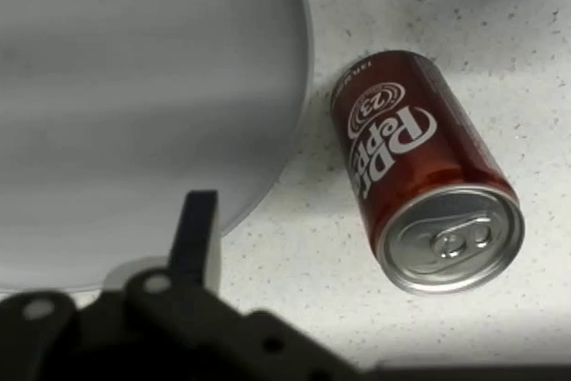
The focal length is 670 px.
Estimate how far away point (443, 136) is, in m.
0.252
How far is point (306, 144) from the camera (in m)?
0.343
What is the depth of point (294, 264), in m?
0.389
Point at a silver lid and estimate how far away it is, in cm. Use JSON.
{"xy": [449, 241], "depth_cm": 24.5}
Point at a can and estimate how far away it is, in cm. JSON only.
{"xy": [433, 190], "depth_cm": 23.4}
